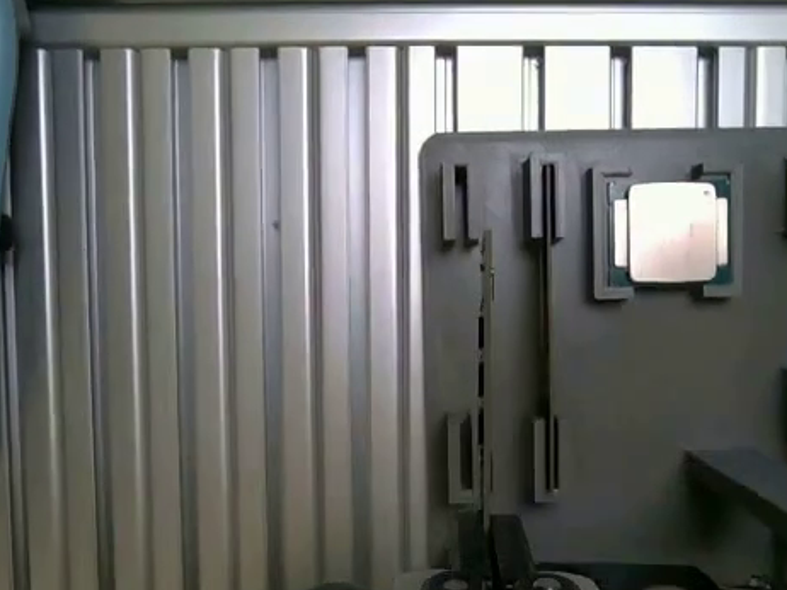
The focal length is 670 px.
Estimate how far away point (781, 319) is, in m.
0.300
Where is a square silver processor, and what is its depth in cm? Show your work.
Position in the image: (672, 225)
Endpoints: (615, 232), (728, 232)
Size in the image = 728 - 615 = 113 px
Real size ≈ 4.9 cm
Depth = focal length × real size / size in the image = 670 × 4.9 / 113 = 29.1 cm
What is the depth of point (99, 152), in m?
0.305
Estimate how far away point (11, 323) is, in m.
0.307
